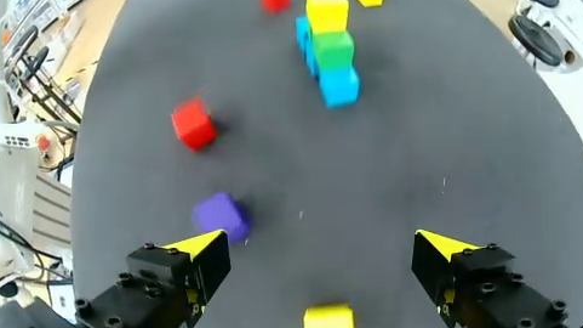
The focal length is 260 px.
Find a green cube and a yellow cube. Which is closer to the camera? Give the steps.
Green cube: at (335, 49), depth ~ 20.6 cm
Yellow cube: at (329, 326), depth ~ 13.3 cm
Compare the depths: 13.3 < 20.6
Closer: yellow cube
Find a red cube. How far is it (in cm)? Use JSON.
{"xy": [192, 122], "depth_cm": 20.1}
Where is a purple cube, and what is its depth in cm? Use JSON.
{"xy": [218, 213], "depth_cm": 16.6}
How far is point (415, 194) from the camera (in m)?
0.21
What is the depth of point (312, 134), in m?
0.23
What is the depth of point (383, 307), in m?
0.17
